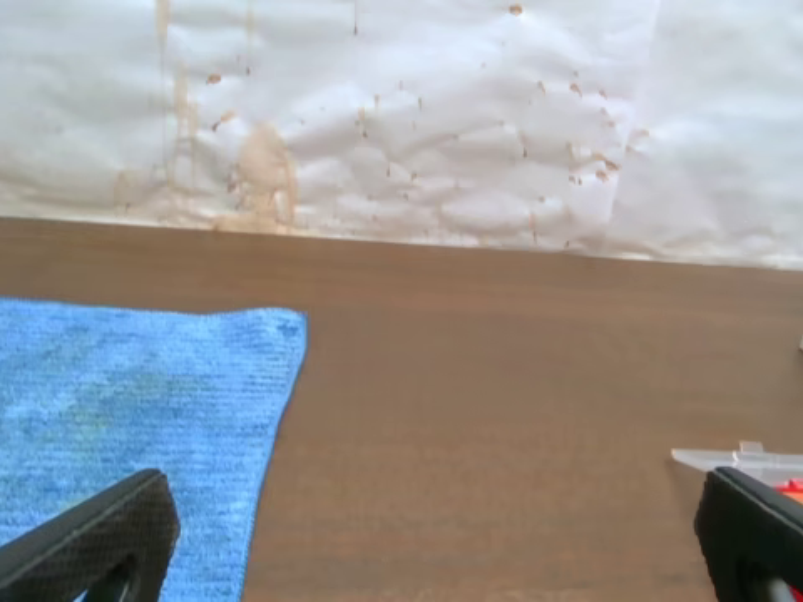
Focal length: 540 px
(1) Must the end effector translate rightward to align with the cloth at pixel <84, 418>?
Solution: no
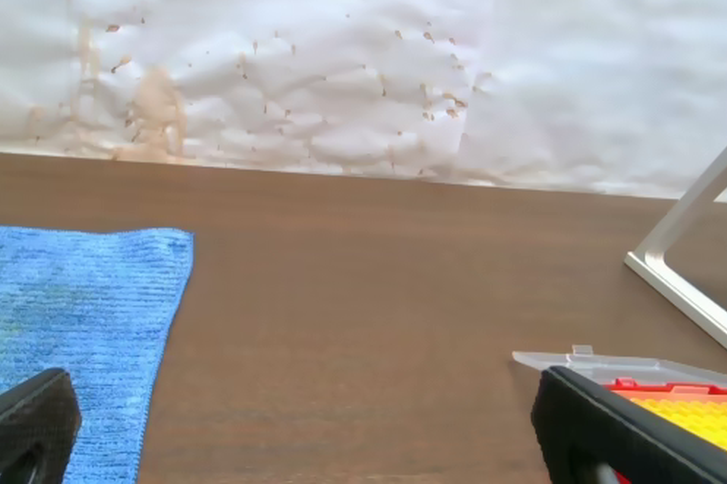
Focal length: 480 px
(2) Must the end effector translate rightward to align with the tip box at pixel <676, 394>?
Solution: yes
